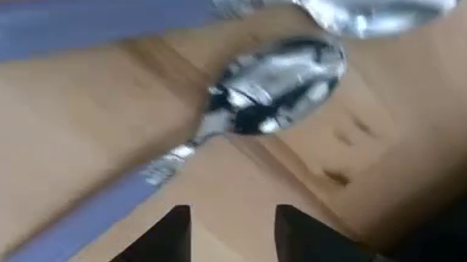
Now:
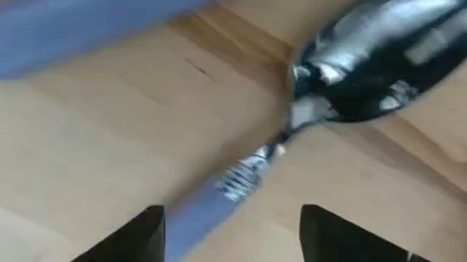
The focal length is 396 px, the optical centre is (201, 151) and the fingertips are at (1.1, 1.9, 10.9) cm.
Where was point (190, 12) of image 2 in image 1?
[137, 39]
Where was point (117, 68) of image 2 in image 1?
[70, 72]
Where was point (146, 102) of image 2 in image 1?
[89, 103]
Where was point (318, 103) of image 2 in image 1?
[225, 117]
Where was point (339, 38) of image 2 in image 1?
[246, 72]
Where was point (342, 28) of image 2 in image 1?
[248, 66]
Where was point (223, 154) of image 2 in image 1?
[145, 151]
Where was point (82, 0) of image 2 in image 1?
[54, 15]
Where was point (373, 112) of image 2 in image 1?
[263, 130]
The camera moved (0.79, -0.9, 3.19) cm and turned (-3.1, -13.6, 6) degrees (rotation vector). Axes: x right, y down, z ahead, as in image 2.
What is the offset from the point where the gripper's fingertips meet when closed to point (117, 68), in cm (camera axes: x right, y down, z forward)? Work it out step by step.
Same point in image 1: (70, 72)
Lens distortion: small
Corrected for the turn = (70, 72) rotated by (3.1, 13.6, -6) degrees = (159, 63)
Shift in x = 159 - 117 = 42 px
Pixels from centre = 159 - 201 = -42 px
Depth = (focal length × move right - pixels from centre × move ahead) / shift = (396 × 0.79 - (-42) × 3.19) / 42 = (312.84 - (-133.98)) / 42 = 446.82 / 42 = 10.6 cm
Right of the camera = (x - centre x) × depth / focal length = (117 - 201) × 10.6 / 396 = -2.2 cm
Down from the camera = (y - centre y) × depth / focal length = (68 - 151) × 10.6 / 396 = -2.2 cm
Offset = (right, down, depth) - fingertips = (-2.2, -2.2, 10.6) - (1.1, 1.9, 10.9) = (-3.3, -4.1, -0.3) cm
Between the fingers? no
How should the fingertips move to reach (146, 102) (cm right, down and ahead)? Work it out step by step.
Same point in image 1: (89, 103)
Lens distortion: small
Corrected for the turn = (89, 103) rotated by (3.1, 13.6, -6) degrees = (180, 90)
Shift in x = 180 - 146 = 34 px
Pixels from centre = 180 - 201 = -21 px
Depth = (focal length × move right - pixels from centre × move ahead) / shift = (396 × 0.79 - (-21) × 3.19) / 34 = (312.84 - (-66.99)) / 34 = 379.83 / 34 = 11.2 cm
Right of the camera = (x - centre x) × depth / focal length = (146 - 201) × 11.2 / 396 = -1.6 cm
Down from the camera = (y - centre y) × depth / focal length = (102 - 151) × 11.2 / 396 = -1.4 cm
Offset = (right, down, depth) - fingertips = (-1.6, -1.4, 11.2) - (1.1, 1.9, 10.9) = (-2.7, -3.3, 0.3) cm
Between the fingers? no
